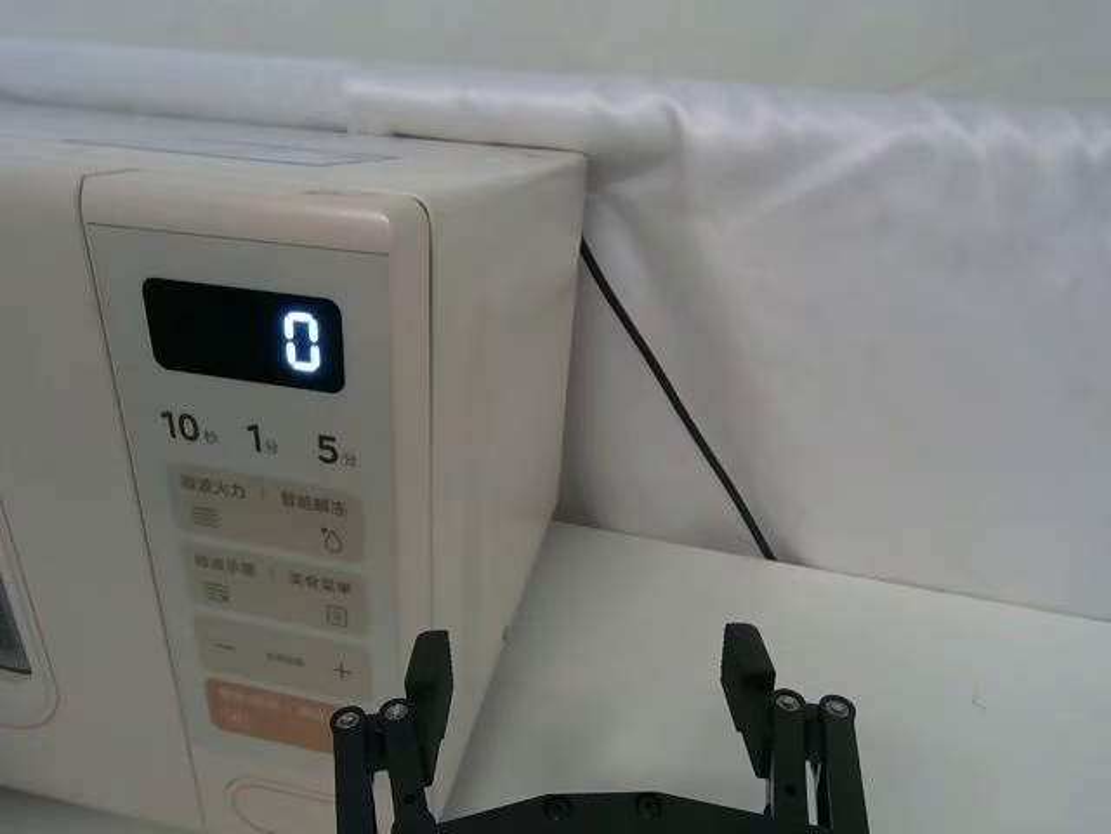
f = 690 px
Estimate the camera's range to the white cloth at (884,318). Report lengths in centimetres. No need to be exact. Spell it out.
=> thirty-nine centimetres
